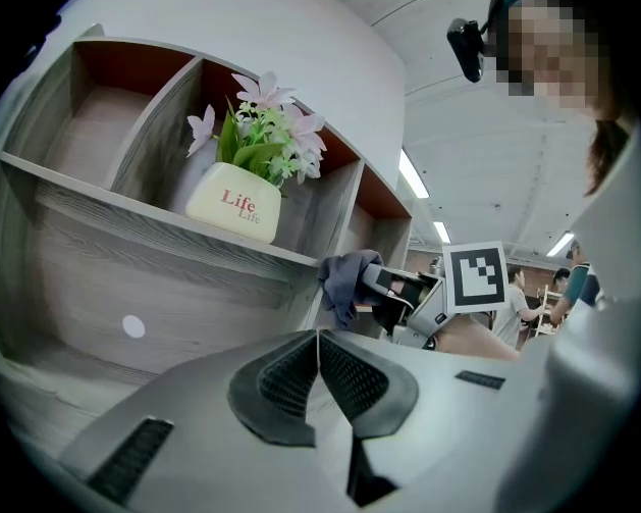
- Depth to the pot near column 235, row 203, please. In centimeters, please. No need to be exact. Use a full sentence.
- The z-distance from the camera to the pot near column 235, row 203 is 15 centimeters.
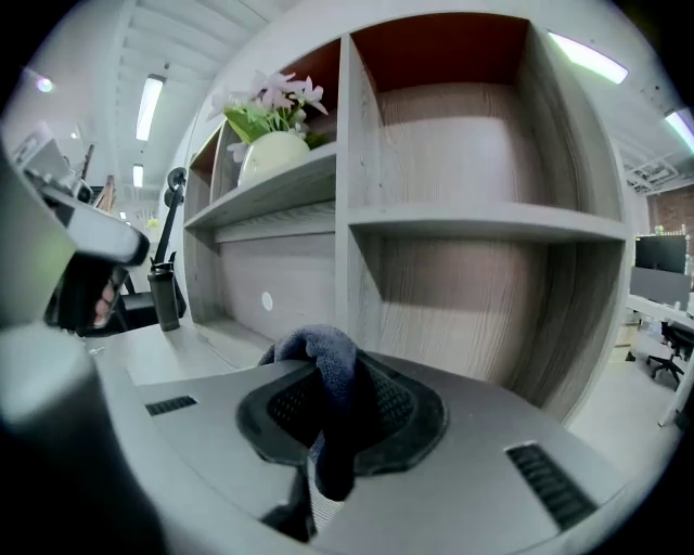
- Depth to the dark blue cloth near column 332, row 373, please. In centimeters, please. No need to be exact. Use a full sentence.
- The z-distance from the camera to the dark blue cloth near column 332, row 373 is 8 centimeters.
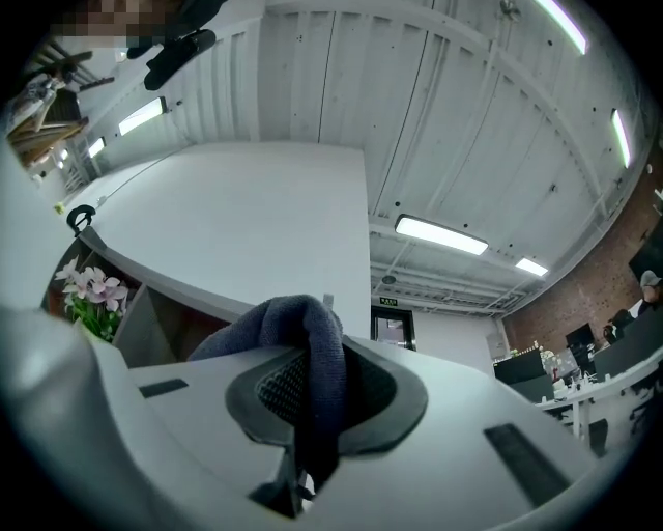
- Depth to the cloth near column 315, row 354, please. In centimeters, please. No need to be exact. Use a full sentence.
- The z-distance from the camera to the cloth near column 315, row 354 is 8 centimeters.
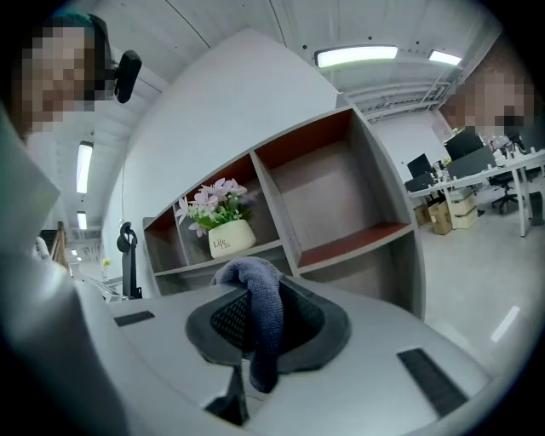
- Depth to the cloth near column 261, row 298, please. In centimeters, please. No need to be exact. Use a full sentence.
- The z-distance from the camera to the cloth near column 261, row 298 is 7 centimeters.
